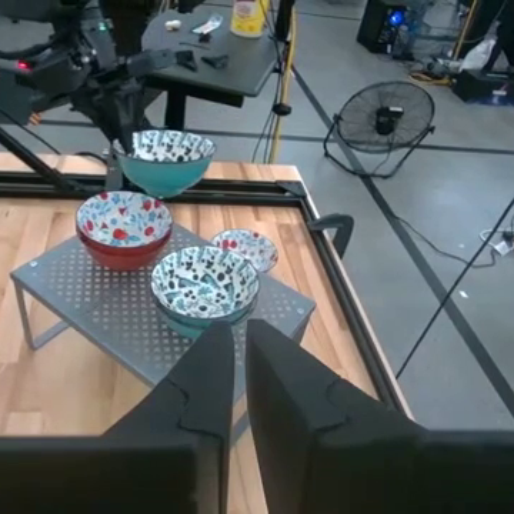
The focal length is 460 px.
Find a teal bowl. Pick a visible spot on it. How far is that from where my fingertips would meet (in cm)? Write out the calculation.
Where the fingertips would meet: at (242, 338), depth ≈ 10.9 cm
Teal bowl: at (164, 166), depth ≈ 55.5 cm
Forward = object depth - fingertip depth = 55.5 - 10.9 = 44.6 cm
Right of the fingertips ≈ -4.9 cm
Down from the fingertips ≈ -13.0 cm
Total distance = √(forward² + right² + down²) = √(44.6² + (-4.9)² + (-13.0)²) = 46.7 cm
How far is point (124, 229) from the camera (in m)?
0.582
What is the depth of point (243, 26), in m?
1.433
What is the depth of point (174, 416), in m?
0.062
